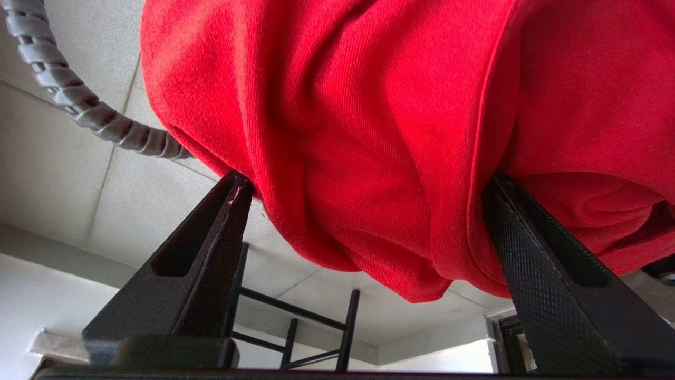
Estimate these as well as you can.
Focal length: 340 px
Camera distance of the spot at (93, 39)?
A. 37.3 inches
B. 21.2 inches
B

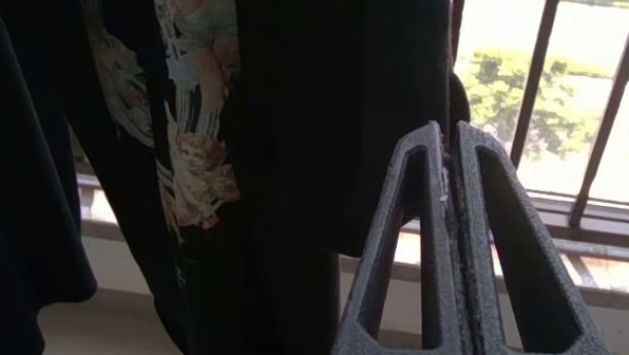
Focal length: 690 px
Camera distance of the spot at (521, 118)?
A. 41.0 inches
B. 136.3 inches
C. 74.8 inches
A

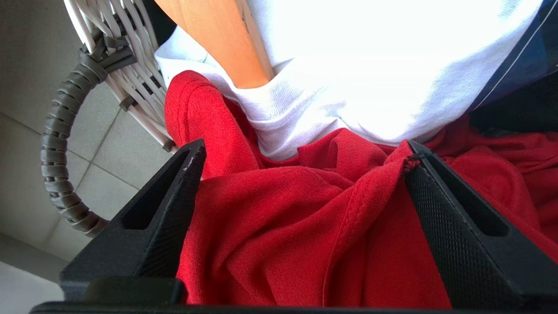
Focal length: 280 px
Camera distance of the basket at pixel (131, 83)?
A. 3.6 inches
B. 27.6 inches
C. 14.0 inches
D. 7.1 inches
D

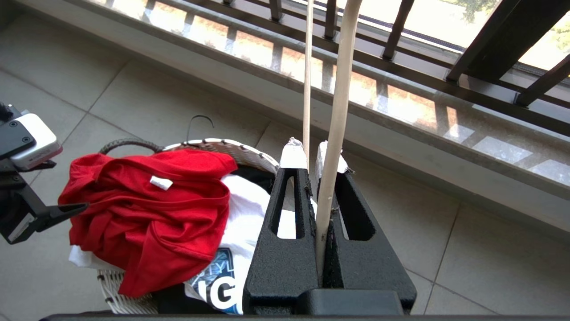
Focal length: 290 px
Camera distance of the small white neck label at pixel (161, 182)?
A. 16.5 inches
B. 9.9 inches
A

